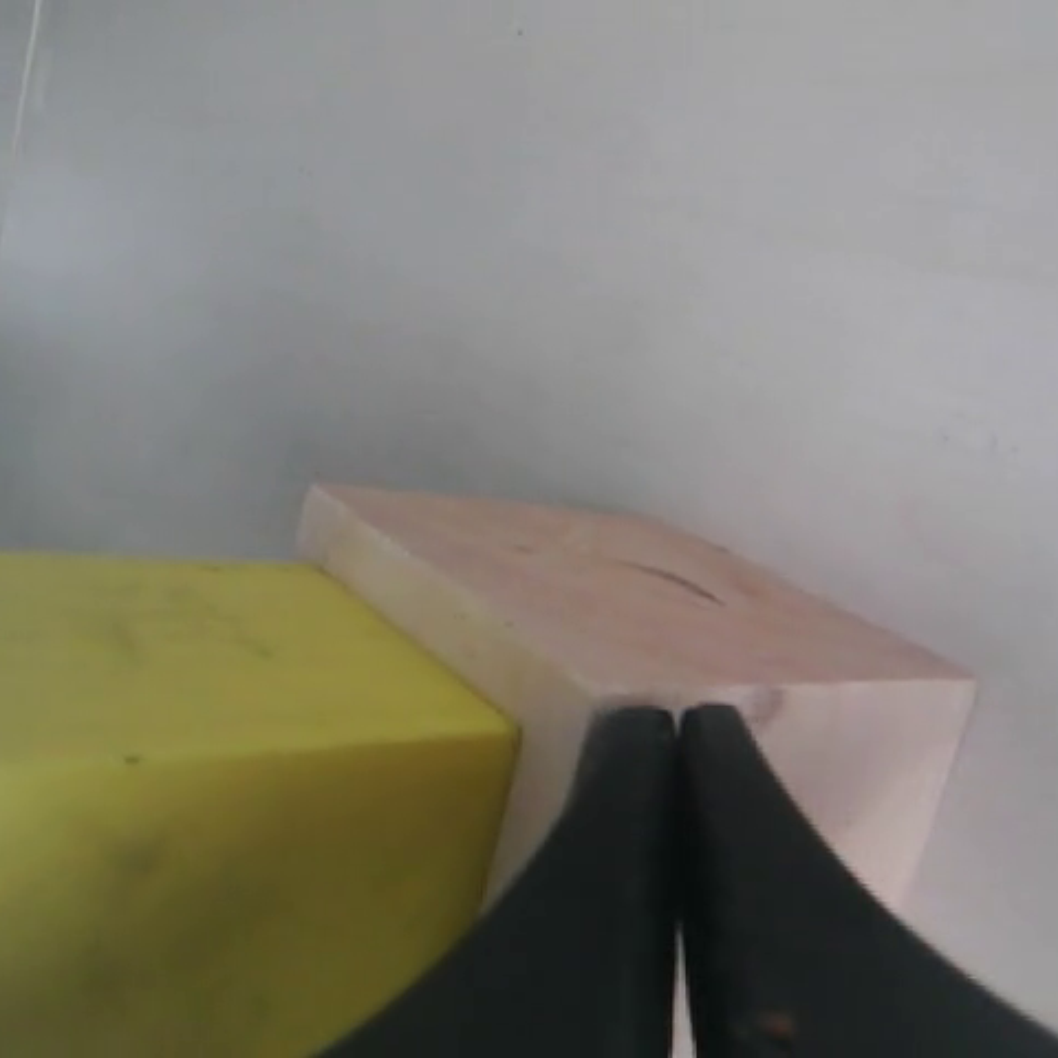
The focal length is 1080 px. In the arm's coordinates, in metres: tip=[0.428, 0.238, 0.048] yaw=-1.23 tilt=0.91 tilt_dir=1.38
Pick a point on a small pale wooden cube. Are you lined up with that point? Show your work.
Small pale wooden cube: at (563, 611)
Going straight down, the gripper lands at: (1010, 730)
Error right in the picture ≈ -0.025 m
Error up in the picture ≈ 0.019 m
Picture right, in the arm's axes = (cos(yaw), sin(yaw)) = (cos(-1.23), sin(-1.23)) = (0.334, -0.942)
Picture up, in the arm's axes = (-sin(yaw), cos(yaw)) = (0.942, 0.334)
Move = error right × picture right + error up × picture up = -0.025 × (0.334, -0.942) + 0.019 × (0.942, 0.334) = (0.010, 0.030) m
Goal = tip + move = (0.428, 0.238) + (0.010, 0.030) = (0.438, 0.268) m
Distance to move = √(0.010² + 0.030²) = 0.032 m
Lined up (within 0.02 m)? 0.032 ≥ 0.02, so no
